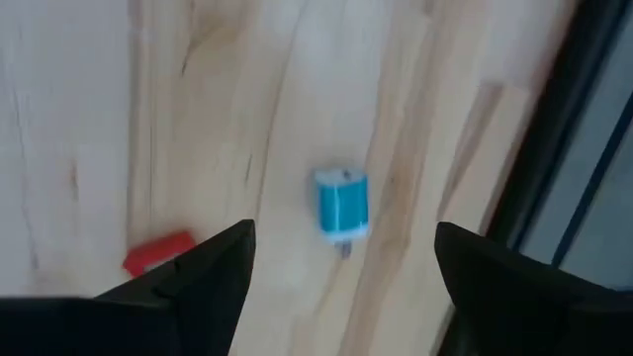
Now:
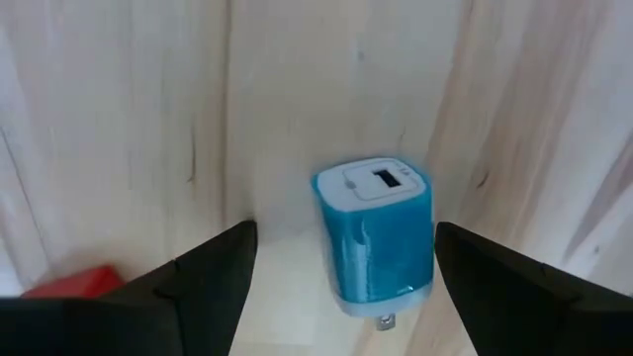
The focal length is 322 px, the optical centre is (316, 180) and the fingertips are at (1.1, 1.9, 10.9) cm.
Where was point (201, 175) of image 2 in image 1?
[251, 176]
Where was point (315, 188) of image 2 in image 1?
[309, 177]
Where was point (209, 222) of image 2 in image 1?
[251, 201]
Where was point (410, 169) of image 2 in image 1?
[357, 171]
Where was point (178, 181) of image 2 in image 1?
[237, 180]
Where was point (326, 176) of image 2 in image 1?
[319, 173]
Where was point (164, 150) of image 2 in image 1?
[233, 162]
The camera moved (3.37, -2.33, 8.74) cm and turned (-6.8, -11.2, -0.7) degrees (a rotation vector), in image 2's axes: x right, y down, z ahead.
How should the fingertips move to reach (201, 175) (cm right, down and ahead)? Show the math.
Match in image 1: (251, 176)
Lens distortion: small
With the camera's turn undone = (251, 176) rotated by (6.8, 11.2, 0.7) degrees = (315, 137)
Shift in x = 315 - 201 = 114 px
Pixels from centre = 315 - 316 = -1 px
Depth = (focal length * move right - pixels from centre * move ahead) / shift = (322 * 3.37 - (-1) * 8.74) / 114 = (1085.14 - (-8.74)) / 114 = 1093.88 / 114 = 9.6 cm
Right of the camera = (x - centre x) * depth / focal length = (201 - 316) * 9.6 / 322 = -3.4 cm
Down from the camera = (y - centre y) * depth / focal length = (175 - 180) * 9.6 / 322 = -0.1 cm
From the fingertips = (right, down, depth) - fingertips = (-3.4, -0.1, 9.6) - (1.1, 1.9, 10.9) = (-4.5, -2.0, -1.3) cm
Would the fingertips close on that exact spot? no
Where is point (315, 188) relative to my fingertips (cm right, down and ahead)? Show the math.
Match in image 1: (309, 177)
Lens distortion: small
With the camera's turn undone = (309, 177) rotated by (6.8, 11.2, 0.7) degrees = (373, 138)
Shift in x = 373 - 315 = 58 px
Pixels from centre = 373 - 316 = 57 px
Depth = (focal length * move right - pixels from centre * move ahead) / shift = (322 * 3.37 - 57 * 8.74) / 58 = (1085.14 - 498.18) / 58 = 586.96 / 58 = 10.1 cm
Right of the camera = (x - centre x) * depth / focal length = (315 - 316) * 10.1 / 322 = 0.0 cm
Down from the camera = (y - centre y) * depth / focal length = (188 - 180) * 10.1 / 322 = 0.3 cm
From the fingertips = (right, down, depth) - fingertips = (0.0, 0.3, 10.1) - (1.1, 1.9, 10.9) = (-1.1, -1.6, -0.8) cm
Would the fingertips close on that exact spot? maybe
